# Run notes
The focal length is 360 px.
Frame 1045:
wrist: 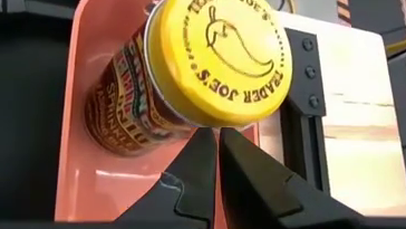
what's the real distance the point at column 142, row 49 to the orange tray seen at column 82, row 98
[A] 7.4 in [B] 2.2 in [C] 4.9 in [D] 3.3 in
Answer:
D
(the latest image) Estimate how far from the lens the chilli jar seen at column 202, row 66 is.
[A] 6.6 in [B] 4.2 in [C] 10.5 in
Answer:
B
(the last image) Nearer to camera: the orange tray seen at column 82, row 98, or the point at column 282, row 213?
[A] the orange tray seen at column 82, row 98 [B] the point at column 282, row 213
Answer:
B
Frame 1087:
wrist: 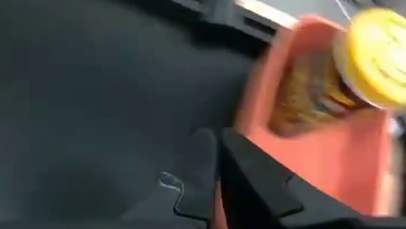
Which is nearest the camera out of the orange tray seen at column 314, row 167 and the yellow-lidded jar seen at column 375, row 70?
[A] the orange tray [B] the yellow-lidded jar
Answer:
B
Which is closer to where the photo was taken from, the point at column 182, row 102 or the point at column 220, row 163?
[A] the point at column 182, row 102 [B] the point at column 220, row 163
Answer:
B
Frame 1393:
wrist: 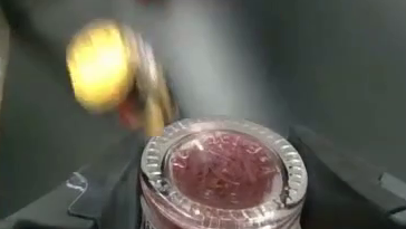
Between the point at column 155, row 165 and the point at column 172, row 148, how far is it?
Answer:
0.3 in
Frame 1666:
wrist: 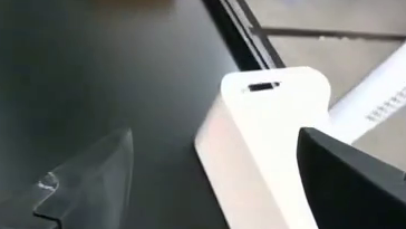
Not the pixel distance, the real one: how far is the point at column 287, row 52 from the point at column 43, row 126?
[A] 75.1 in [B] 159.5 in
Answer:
A
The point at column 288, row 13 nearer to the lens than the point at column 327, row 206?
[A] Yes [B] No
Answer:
B
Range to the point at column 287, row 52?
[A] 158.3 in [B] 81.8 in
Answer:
B
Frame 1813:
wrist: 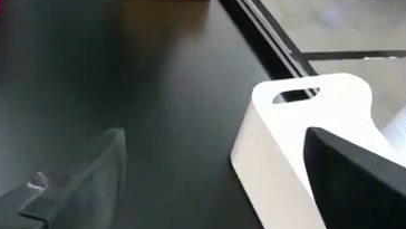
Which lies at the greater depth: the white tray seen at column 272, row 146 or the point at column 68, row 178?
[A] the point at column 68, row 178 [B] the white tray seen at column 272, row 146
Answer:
B
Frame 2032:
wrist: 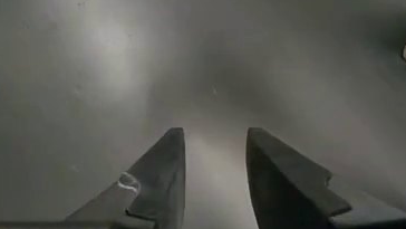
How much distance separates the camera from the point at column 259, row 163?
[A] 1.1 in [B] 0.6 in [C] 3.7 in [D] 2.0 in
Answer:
C
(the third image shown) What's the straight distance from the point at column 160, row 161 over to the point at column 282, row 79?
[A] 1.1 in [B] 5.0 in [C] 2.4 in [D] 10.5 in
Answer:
D
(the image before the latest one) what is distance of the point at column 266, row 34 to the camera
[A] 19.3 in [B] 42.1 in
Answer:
A
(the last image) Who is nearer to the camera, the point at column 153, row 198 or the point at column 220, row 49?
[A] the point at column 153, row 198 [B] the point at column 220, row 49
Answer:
A
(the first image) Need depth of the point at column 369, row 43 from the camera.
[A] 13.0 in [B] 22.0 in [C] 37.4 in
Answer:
A
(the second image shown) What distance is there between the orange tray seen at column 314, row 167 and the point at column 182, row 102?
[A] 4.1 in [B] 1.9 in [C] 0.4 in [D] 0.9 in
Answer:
A
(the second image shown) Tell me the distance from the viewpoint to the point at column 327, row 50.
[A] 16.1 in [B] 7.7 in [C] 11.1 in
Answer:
B
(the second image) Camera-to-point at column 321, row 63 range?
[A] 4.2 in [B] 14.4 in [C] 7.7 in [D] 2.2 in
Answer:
C
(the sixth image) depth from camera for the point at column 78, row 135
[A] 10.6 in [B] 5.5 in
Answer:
A
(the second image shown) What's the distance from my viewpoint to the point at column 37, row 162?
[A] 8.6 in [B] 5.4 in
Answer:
A
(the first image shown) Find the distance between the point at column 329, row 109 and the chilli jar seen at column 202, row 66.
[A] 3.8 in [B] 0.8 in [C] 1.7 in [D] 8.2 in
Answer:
D
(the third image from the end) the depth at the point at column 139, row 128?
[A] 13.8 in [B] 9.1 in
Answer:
A
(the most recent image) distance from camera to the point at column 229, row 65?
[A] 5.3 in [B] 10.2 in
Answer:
B
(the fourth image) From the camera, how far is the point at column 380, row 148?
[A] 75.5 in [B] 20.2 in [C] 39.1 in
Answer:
A
